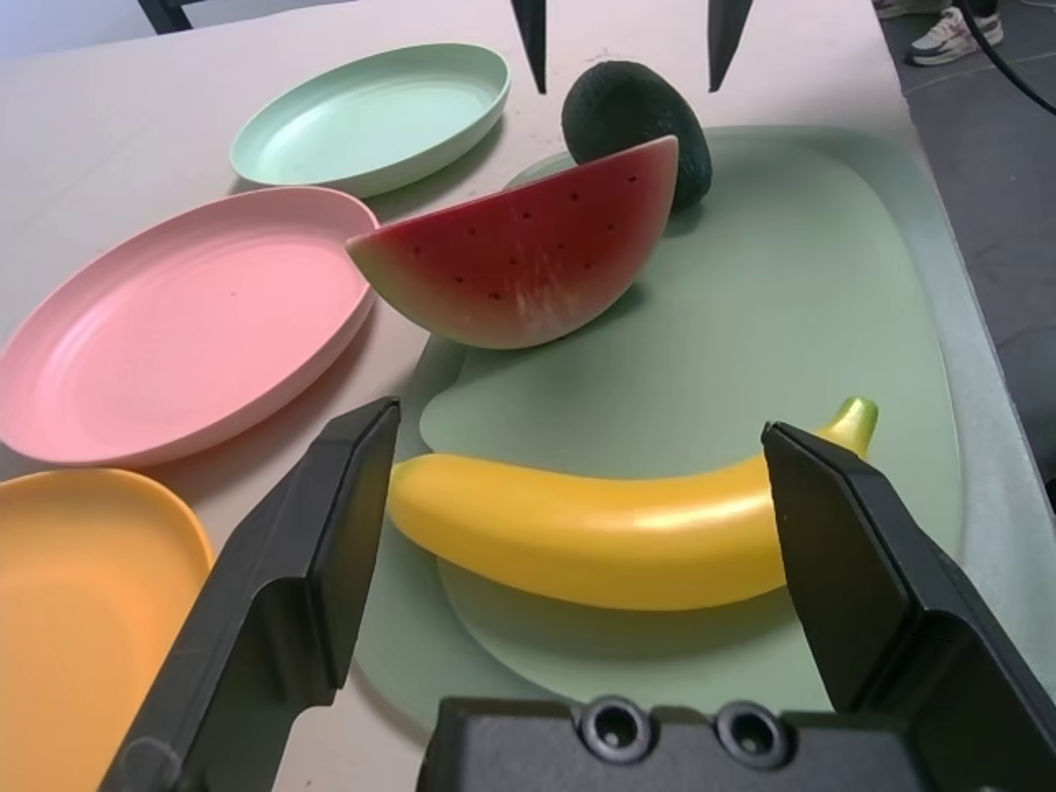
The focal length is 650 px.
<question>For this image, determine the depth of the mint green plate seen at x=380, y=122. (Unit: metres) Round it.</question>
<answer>0.45 m</answer>
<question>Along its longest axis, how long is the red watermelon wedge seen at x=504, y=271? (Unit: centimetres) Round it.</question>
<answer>11 cm</answer>
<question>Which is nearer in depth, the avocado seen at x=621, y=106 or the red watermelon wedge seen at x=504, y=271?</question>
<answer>the red watermelon wedge</answer>
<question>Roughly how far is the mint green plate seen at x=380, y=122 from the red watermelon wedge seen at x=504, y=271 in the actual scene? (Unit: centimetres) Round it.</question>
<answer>27 cm</answer>
